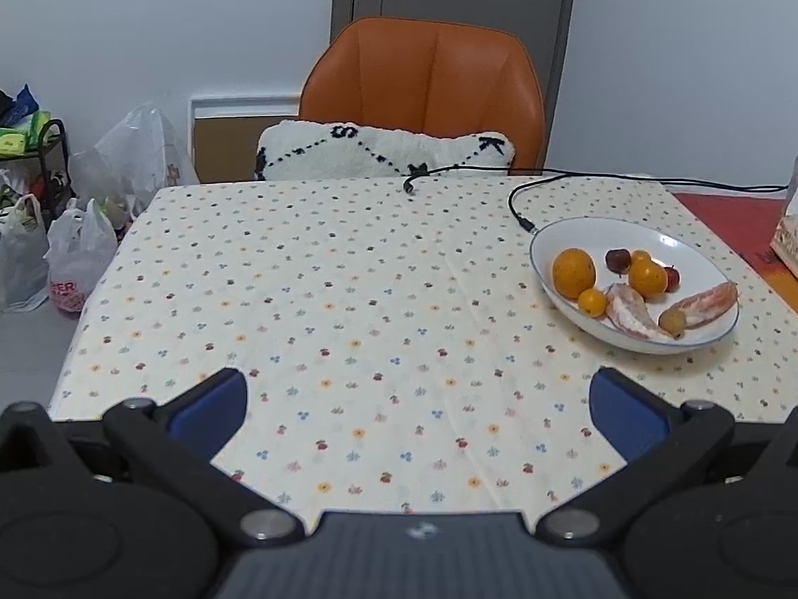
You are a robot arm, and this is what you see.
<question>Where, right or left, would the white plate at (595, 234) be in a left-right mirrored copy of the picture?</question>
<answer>left</answer>
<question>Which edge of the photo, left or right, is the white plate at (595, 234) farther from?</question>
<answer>left</answer>
